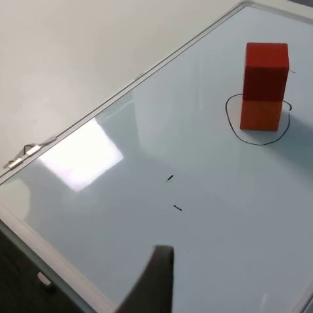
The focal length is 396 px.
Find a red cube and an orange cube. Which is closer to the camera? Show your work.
Red cube: pixel (266, 71), depth: about 46.1 cm
Orange cube: pixel (261, 114), depth: about 50.8 cm
Compare the depths: 46.1 < 50.8
Answer: red cube
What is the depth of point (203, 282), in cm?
40.2
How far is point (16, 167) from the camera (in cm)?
53.2
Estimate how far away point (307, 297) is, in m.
0.38
